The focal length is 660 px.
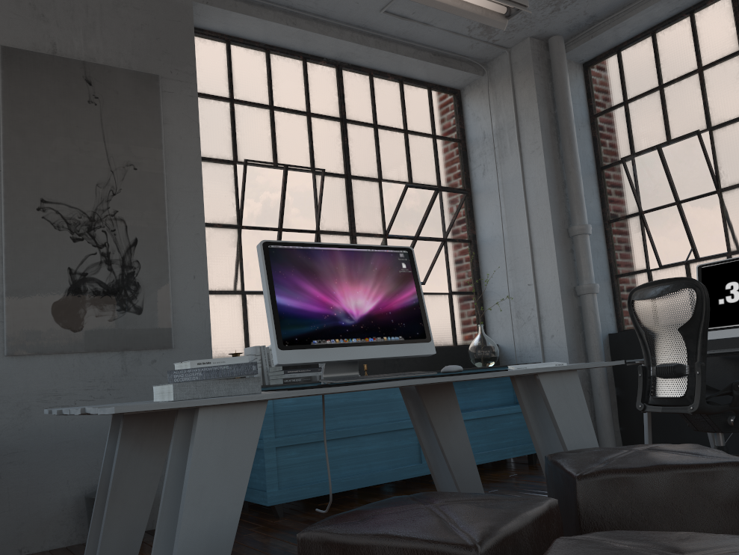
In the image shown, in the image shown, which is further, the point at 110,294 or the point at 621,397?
the point at 621,397

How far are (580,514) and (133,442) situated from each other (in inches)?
62.4

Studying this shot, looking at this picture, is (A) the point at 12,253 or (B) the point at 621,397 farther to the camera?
(B) the point at 621,397

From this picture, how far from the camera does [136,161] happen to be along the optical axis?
12.6ft

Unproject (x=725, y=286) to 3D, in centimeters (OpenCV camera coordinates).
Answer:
(213, 6, 395)

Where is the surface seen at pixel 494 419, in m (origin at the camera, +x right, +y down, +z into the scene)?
(0.86, 0.98, 4.53)

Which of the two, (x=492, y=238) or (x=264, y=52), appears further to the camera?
(x=492, y=238)

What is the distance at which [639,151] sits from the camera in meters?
5.01

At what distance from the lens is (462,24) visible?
500 centimetres

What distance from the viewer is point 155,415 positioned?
249 centimetres

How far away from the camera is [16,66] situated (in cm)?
357

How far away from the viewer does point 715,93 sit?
4721 mm

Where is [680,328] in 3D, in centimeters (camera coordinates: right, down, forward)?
(153, 25, 327)

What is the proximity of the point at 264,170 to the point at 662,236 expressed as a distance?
305 cm

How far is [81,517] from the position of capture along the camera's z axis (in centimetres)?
337

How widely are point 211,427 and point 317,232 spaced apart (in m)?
3.13

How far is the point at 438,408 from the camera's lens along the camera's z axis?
3.25 m

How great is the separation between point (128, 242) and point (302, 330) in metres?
1.76

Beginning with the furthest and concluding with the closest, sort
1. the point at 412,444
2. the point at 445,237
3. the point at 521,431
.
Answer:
the point at 445,237
the point at 521,431
the point at 412,444

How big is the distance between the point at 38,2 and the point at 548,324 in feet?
13.0

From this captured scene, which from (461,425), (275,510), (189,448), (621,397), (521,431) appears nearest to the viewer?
(189,448)

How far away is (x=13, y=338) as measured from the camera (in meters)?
3.33

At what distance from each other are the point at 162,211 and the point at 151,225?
11 centimetres
